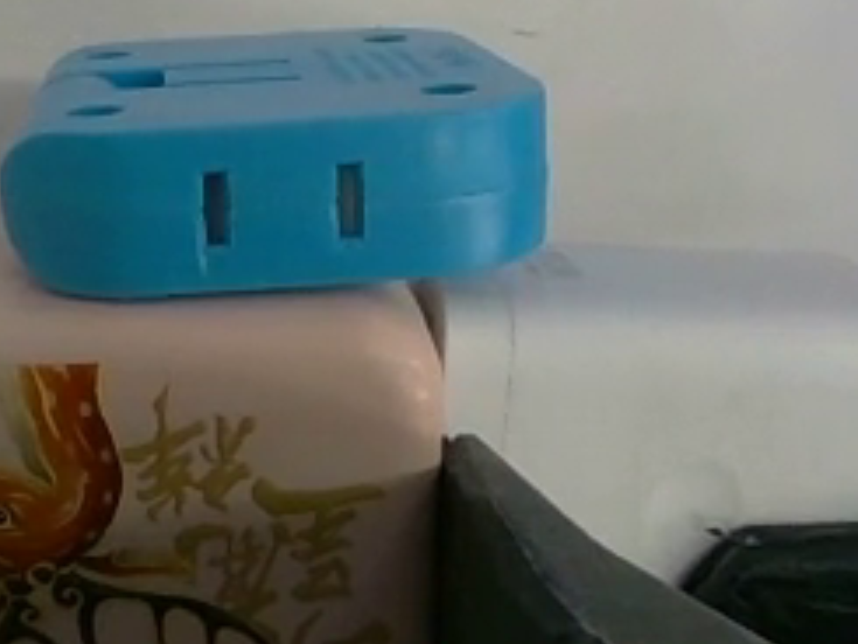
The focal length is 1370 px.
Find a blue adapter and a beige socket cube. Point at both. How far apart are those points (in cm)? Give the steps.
Blue adapter: pixel (278, 155), depth ≈ 12.7 cm
Beige socket cube: pixel (155, 554), depth ≈ 13.0 cm
Difference in the image plane ≈ 4.0 cm
Depth difference = 13.0 - 12.7 = 0.3 cm
Total distance = √(difference in the image plane² + depth difference²) = √(4.0² + 0.3²) = 4.0 cm
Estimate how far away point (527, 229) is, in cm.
13.7
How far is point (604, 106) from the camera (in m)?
0.38
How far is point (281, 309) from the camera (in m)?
0.13
